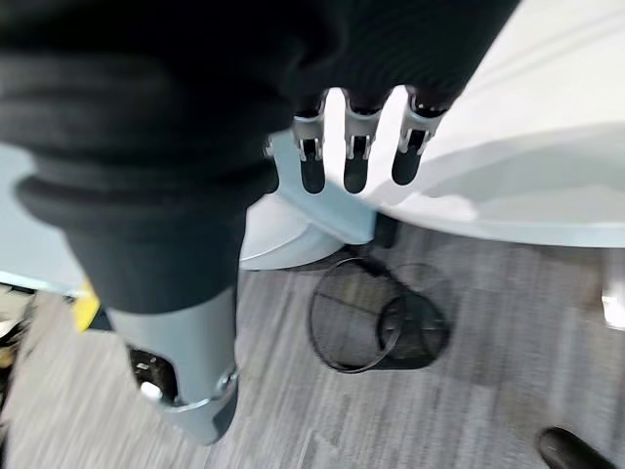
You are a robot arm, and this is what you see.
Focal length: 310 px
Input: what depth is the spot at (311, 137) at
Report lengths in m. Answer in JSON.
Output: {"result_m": 0.150}
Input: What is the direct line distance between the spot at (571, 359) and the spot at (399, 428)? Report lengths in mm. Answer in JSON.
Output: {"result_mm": 371}
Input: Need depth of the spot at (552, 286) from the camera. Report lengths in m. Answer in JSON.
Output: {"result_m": 0.604}
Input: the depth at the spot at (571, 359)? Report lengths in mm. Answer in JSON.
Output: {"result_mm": 551}
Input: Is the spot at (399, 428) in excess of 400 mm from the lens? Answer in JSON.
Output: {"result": true}
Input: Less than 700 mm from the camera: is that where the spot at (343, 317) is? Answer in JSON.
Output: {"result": false}
